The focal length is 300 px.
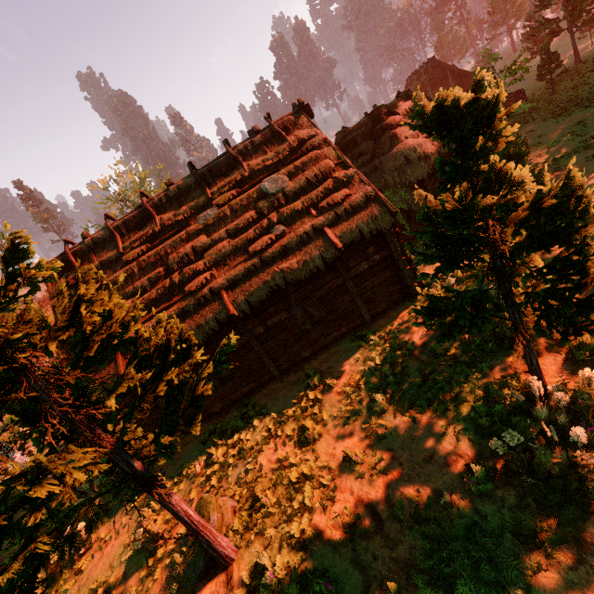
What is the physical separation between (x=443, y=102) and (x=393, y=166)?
10053mm

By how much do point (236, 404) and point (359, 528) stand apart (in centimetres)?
656

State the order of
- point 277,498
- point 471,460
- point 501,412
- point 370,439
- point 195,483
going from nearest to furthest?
point 471,460
point 501,412
point 277,498
point 370,439
point 195,483

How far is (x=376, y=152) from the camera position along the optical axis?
14.6 meters

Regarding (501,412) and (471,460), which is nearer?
(471,460)

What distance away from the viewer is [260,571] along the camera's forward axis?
217 inches

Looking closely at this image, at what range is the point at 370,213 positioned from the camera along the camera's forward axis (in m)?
9.70

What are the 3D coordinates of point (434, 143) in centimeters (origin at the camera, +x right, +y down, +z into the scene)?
(625, -697, 1347)

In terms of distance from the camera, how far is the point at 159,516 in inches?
334

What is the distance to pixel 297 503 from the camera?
6.53 meters

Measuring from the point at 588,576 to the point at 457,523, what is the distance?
5.33 feet

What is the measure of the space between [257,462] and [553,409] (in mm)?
6861

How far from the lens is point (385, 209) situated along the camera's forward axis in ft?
31.6

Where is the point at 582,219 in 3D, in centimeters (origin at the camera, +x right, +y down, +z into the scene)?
(417, -113, 434)

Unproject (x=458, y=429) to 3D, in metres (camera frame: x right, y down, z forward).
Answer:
(3.52, 2.89, 6.50)

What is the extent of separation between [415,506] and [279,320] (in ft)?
21.4

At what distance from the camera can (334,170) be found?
422 inches

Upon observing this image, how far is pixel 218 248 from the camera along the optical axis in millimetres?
10430

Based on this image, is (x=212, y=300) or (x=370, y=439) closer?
(x=370, y=439)

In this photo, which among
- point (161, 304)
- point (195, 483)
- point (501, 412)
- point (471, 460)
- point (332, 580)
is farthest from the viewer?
point (161, 304)

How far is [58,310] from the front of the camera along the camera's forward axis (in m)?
5.11

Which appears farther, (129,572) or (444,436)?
(129,572)

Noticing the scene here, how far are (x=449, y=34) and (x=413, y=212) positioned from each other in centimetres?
6731
